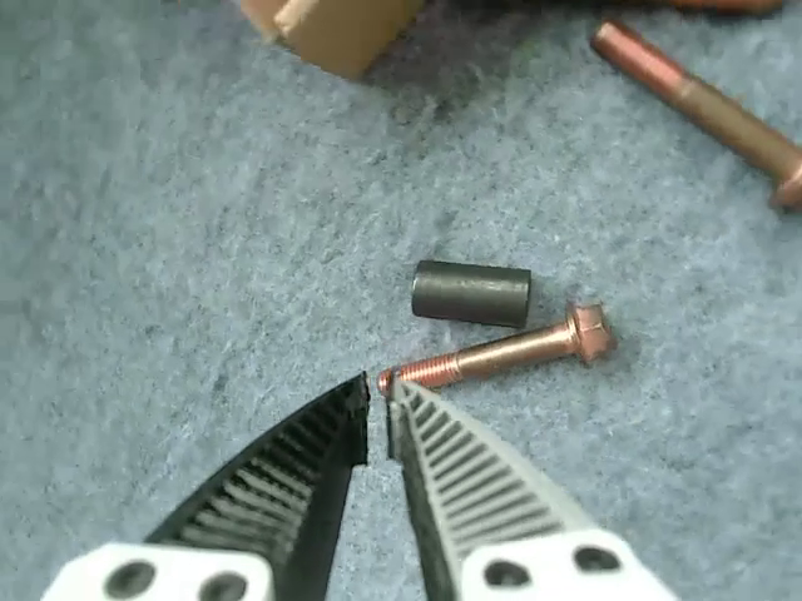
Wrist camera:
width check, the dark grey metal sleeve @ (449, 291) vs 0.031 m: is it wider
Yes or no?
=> No.
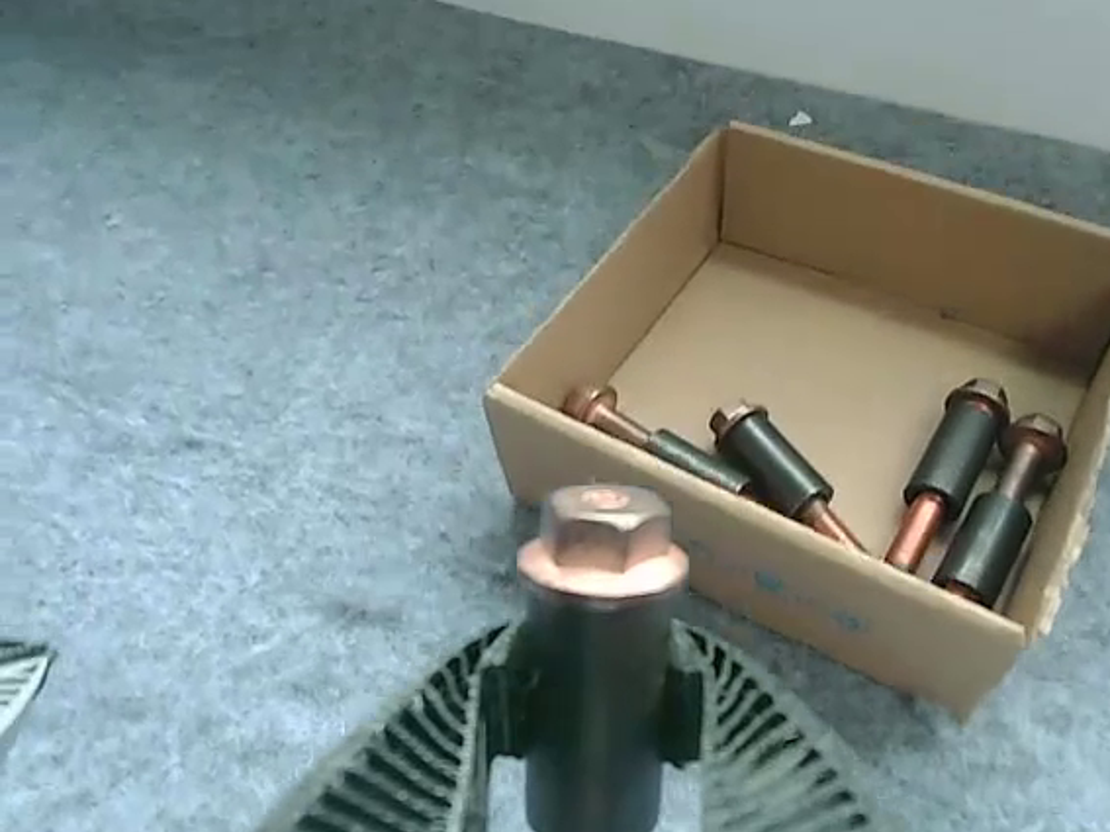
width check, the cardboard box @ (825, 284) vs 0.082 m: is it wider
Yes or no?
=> Yes.
